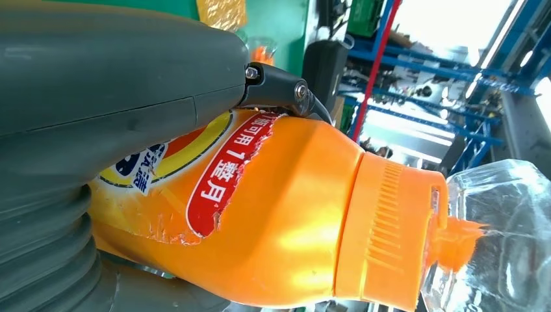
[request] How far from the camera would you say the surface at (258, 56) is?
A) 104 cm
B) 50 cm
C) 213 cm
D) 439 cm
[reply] B
